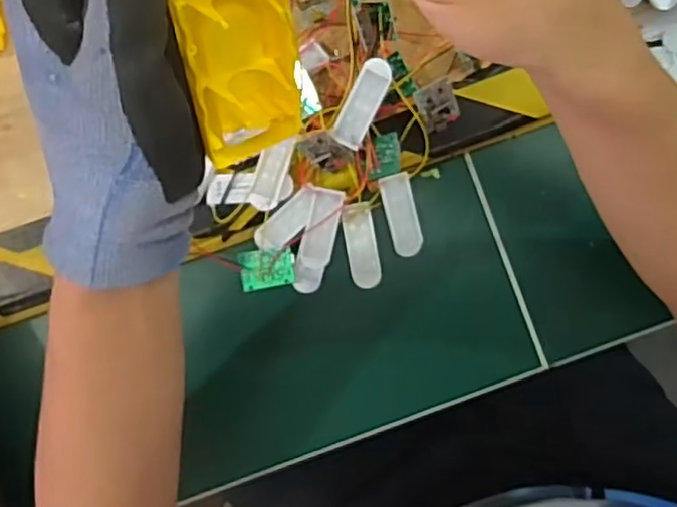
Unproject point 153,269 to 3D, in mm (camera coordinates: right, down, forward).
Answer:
(-74, 6, 274)

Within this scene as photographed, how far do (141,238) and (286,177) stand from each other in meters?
0.194

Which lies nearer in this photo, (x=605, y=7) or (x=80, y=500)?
(x=605, y=7)

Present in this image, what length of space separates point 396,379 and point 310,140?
0.174 metres

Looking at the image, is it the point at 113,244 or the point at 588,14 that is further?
the point at 113,244

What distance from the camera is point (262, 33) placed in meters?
0.251

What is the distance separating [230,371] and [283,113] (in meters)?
0.235

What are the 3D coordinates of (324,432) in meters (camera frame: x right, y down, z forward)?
(-0.008, 0.121, 0.458)

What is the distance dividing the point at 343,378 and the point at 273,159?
6.20 inches

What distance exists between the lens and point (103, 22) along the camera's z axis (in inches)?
7.56

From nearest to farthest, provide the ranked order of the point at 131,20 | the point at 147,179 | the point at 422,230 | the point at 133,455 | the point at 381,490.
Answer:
1. the point at 131,20
2. the point at 147,179
3. the point at 133,455
4. the point at 422,230
5. the point at 381,490

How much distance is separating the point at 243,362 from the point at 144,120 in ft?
0.917

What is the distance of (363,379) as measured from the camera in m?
0.458

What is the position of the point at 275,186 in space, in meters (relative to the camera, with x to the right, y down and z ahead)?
(-0.040, -0.044, 0.431)

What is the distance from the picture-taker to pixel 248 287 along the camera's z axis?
1.476 feet

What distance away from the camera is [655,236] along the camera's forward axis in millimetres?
329

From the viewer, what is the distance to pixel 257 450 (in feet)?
1.496

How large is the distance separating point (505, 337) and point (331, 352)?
12.1 centimetres

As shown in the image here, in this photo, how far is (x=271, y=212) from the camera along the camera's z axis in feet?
1.436

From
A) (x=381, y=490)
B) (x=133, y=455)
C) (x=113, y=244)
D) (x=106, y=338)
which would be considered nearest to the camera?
(x=113, y=244)

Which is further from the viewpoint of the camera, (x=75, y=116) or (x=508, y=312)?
(x=508, y=312)

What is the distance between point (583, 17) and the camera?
0.199m

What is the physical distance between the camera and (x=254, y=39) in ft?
0.824
